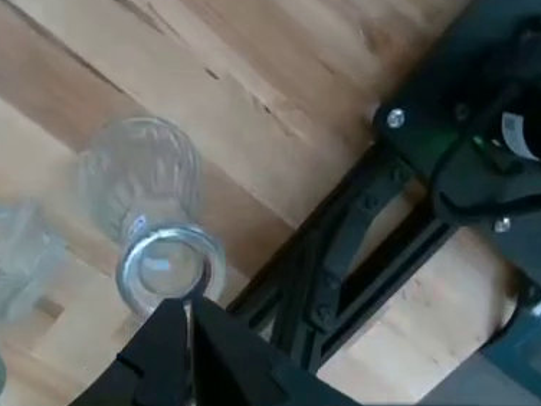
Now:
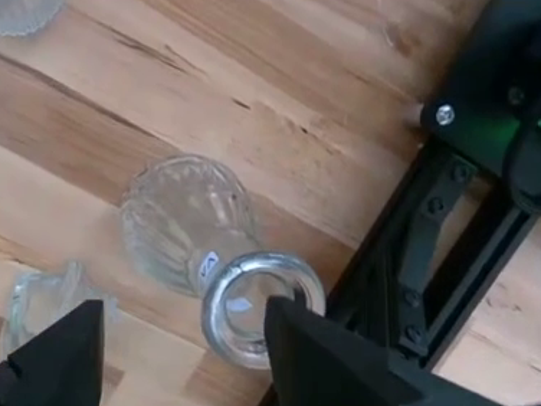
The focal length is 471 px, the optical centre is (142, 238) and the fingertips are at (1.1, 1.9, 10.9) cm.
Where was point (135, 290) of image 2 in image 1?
[83, 234]
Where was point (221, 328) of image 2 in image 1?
[133, 283]
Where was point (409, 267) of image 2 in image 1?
[336, 253]
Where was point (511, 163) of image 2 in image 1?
[440, 172]
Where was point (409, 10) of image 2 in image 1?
[386, 8]
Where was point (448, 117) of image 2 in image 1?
[398, 121]
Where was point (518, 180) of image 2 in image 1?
[444, 189]
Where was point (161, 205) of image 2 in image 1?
[113, 161]
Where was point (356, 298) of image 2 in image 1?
[284, 274]
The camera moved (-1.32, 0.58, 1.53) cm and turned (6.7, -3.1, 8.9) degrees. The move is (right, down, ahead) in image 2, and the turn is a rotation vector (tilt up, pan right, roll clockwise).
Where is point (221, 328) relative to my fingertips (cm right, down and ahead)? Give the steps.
Same point in image 1: (133, 283)
Lens distortion: small
Corrected for the turn = (133, 283) rotated by (-6.7, 3.1, -8.9) degrees = (170, 338)
Disparity in x = 170 - 221 = -51 px
Pixels from centre = 170 - 142 = 28 px
Depth = (focal length * move right - pixels from centre * move ahead) / disparity = (471 * (-1.32) - 28 * 1.53) / (-51) = (-621.72 - 42.84) / (-51) = -664.56 / (-51) = 13.0 cm
Right of the camera = (x - centre x) * depth / focal length = (221 - 142) * 13.0 / 471 = 2.2 cm
Down from the camera = (y - centre y) * depth / focal length = (328 - 238) * 13.0 / 471 = 2.5 cm
Offset = (right, down, depth) - fingertips = (2.2, 2.5, 13.0) - (1.1, 1.9, 10.9) = (1.1, 0.6, 2.1) cm
Between the fingers? no
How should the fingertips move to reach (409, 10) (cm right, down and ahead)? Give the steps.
Same point in image 1: (386, 8)
Lens distortion: small
Corrected for the turn = (386, 8) rotated by (-6.7, 3.1, -8.9) degrees = (371, 32)
Disparity in x = 371 - 409 = -38 px
Pixels from centre = 371 - 142 = 229 px
Depth = (focal length * move right - pixels from centre * move ahead) / disparity = (471 * (-1.32) - 229 * 1.53) / (-38) = (-621.72 - 350.37) / (-38) = -972.09 / (-38) = 25.6 cm
Right of the camera ≈ 14.7 cm
Down from the camera ≈ -12.6 cm
Offset = (right, down, depth) - fingertips = (14.7, -12.6, 25.6) - (1.1, 1.9, 10.9) = (13.6, -14.5, 14.7) cm
Between the fingers? no
